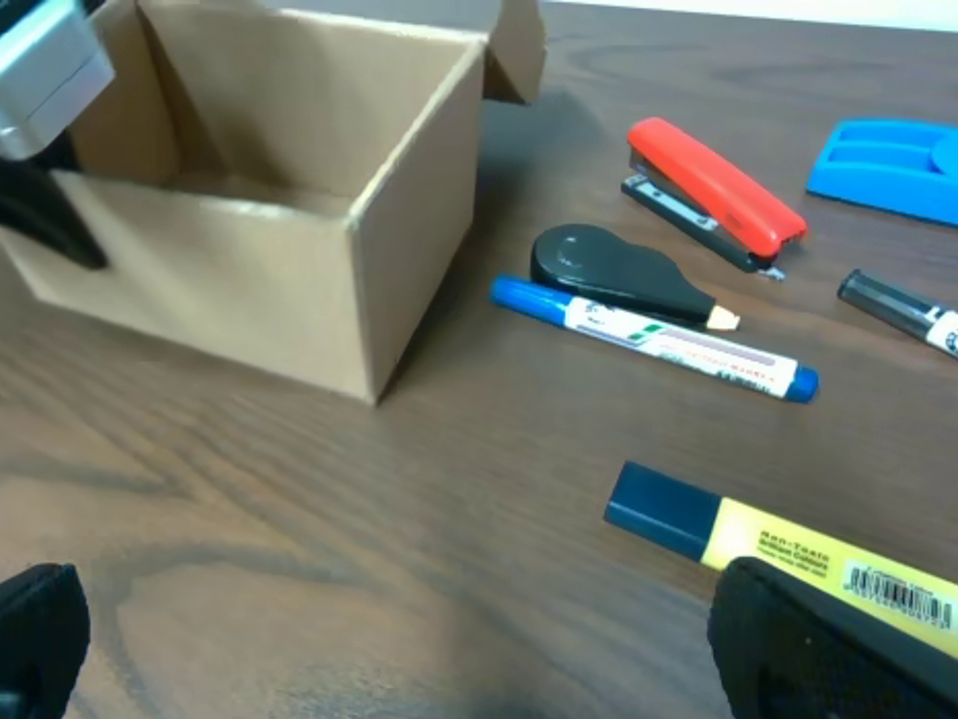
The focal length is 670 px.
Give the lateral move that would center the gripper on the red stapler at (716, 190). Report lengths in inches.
6.0 inches to the right

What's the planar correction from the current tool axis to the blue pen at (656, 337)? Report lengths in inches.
4.4 inches to the right and 1.4 inches down

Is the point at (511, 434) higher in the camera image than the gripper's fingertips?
yes

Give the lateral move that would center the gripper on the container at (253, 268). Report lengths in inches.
2.0 inches to the left

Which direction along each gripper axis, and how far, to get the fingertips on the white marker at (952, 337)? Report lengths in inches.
8.8 inches to the right, 1.1 inches down and 6.9 inches forward

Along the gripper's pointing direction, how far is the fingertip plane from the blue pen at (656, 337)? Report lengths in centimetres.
19.0 centimetres

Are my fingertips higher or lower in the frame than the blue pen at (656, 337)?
lower

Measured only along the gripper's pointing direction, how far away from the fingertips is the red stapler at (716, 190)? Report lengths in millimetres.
249 millimetres

